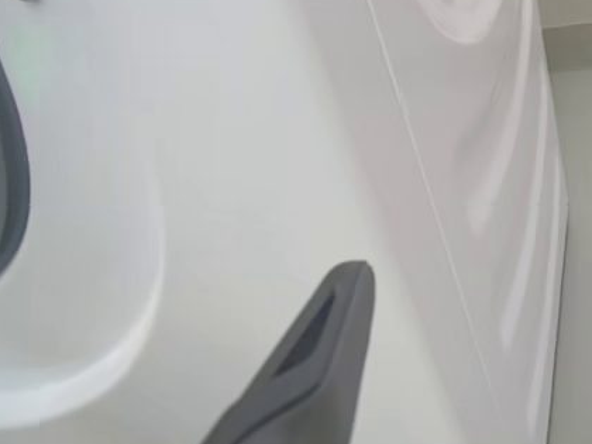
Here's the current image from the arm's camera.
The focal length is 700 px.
### What's the depth of the surface at x=317, y=401 in this frame in mm? Number only.
80

### What's the depth of the surface at x=72, y=426 in this frame in mm? Number only.
406

### What's the depth of the surface at x=578, y=37 in this frame in mm? Number only.
861

### What's the depth of the surface at x=214, y=327 in this frame in mm? Number only.
308

